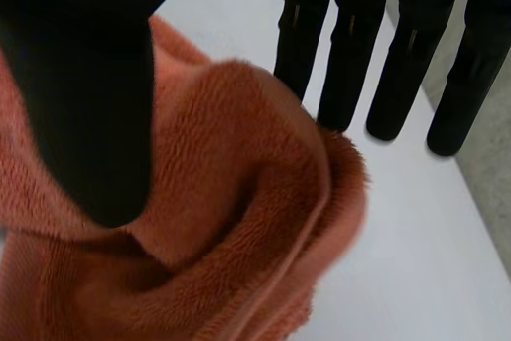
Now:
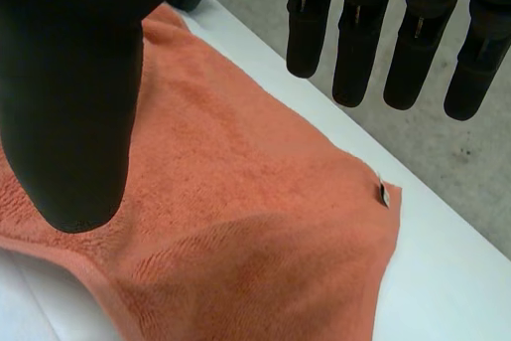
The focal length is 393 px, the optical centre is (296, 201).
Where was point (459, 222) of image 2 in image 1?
[497, 270]
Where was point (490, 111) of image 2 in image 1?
out of view
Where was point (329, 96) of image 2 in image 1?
hidden
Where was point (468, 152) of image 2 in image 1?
out of view
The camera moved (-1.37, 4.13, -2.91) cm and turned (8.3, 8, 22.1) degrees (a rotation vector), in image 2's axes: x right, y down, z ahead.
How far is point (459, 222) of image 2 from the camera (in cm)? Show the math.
In image 1: (497, 270)
Lens distortion: small
With the camera's turn undone = (497, 270) rotated by (-8.3, -8, -22.1) degrees = (457, 254)
Parallax in y = 254 - 222 = 32 px
Pixels from centre = 254 - 201 = 53 px
Depth = (focal length * move down - pixels from centre * move ahead) / parallax = (393 * 4.13 - 53 * (-2.91)) / 32 = (1623.09 - (-154.23)) / 32 = 1777.32 / 32 = 55.5 cm
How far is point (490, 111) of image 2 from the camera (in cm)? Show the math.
In image 1: out of view, so can't triangulate
Depth by eye ≈ 54.1 cm
